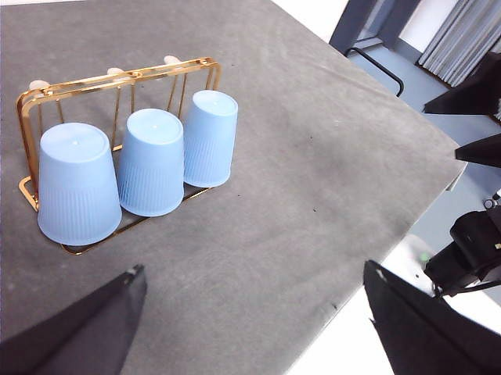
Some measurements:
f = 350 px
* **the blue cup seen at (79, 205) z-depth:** 34.1 cm
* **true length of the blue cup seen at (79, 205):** 12.7 cm
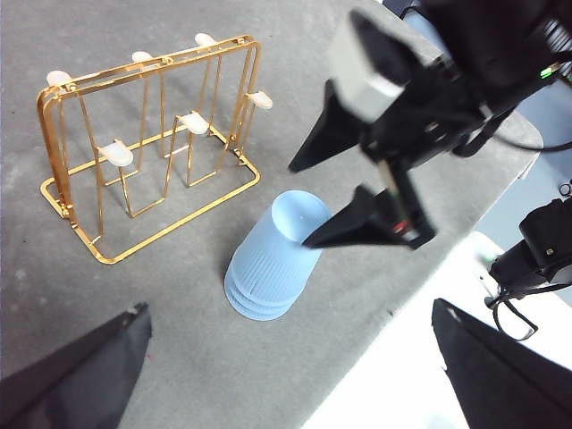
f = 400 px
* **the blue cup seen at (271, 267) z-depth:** 37.5 cm
